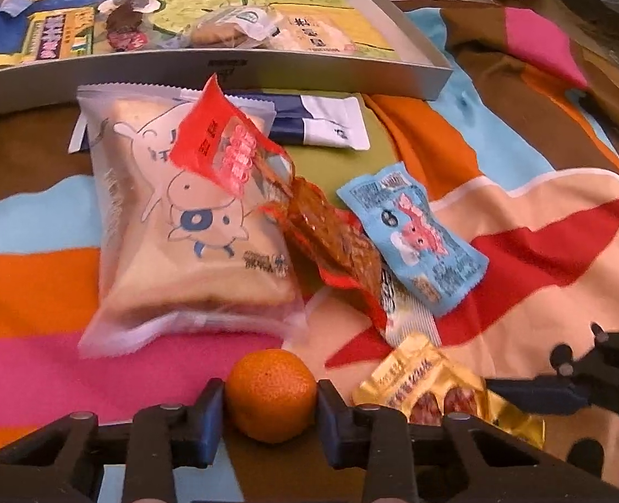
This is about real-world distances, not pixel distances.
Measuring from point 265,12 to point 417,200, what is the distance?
159 millimetres

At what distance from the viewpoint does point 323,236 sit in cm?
18.6

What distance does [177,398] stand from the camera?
0.15 meters

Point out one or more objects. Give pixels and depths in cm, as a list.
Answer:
- tray (184, 70): 22.0 cm
- mandarin (272, 394): 13.6 cm

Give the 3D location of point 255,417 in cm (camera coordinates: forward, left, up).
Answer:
(13.6, 1.9, -5.8)

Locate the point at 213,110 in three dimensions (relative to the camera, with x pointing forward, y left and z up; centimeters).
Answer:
(16.5, 3.9, 6.1)

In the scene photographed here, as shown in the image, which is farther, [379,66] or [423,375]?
[379,66]

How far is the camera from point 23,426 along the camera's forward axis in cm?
11.8

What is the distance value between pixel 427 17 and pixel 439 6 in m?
0.02

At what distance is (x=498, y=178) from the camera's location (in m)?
0.28

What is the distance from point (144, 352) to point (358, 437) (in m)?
0.10

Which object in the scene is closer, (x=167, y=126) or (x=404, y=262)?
(x=167, y=126)

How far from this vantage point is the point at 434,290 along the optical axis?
8.47 inches

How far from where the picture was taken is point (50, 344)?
0.14m

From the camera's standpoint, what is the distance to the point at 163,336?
0.16m

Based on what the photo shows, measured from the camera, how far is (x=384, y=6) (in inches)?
14.05

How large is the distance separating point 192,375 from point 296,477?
0.06 meters

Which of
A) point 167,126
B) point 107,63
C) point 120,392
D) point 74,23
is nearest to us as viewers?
point 120,392
